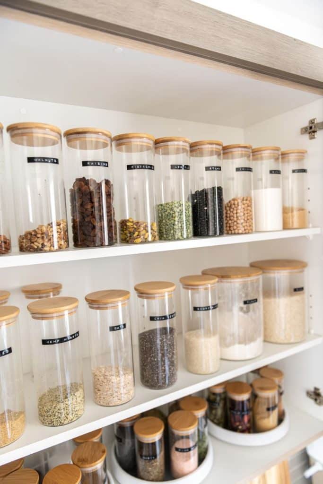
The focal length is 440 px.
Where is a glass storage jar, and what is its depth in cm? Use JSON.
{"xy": [39, 187], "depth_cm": 80.0}
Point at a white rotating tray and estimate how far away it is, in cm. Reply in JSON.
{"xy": [250, 436], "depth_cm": 108.4}
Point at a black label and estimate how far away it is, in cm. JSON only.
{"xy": [61, 339], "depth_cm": 81.6}
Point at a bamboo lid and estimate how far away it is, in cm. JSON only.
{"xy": [233, 272], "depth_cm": 106.3}
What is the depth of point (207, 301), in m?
0.99
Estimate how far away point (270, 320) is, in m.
1.11
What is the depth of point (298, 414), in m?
1.18
